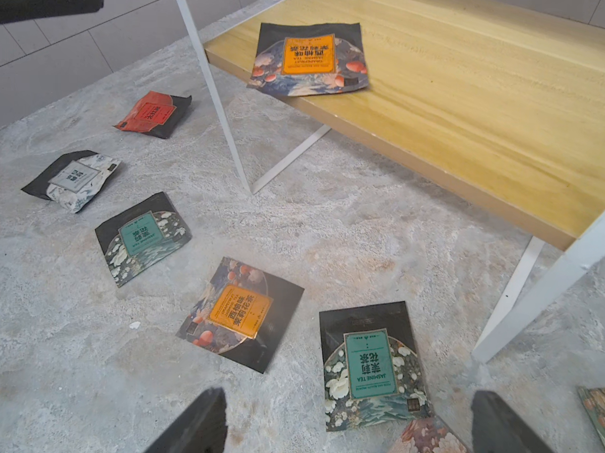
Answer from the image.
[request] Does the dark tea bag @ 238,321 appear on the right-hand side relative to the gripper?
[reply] Nope.
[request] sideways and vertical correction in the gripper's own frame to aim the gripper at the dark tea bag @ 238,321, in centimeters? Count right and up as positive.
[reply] -10.1, -12.9
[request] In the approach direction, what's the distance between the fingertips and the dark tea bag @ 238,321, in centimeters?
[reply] 16.8
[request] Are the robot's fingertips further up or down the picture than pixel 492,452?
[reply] Up.
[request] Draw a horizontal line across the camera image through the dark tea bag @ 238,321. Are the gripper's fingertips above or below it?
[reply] Below.
